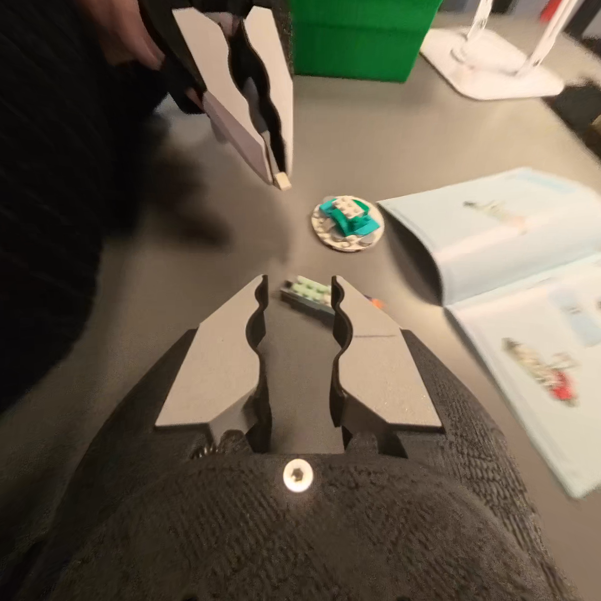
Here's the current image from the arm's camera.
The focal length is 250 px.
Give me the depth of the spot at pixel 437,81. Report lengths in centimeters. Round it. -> 37 centimeters
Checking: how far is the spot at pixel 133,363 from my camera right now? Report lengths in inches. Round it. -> 6 inches
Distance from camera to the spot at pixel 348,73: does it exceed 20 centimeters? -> yes
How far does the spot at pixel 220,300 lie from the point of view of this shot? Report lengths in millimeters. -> 189 millimeters
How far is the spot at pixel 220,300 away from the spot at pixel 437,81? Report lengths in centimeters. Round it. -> 45 centimeters
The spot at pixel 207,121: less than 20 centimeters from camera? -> no
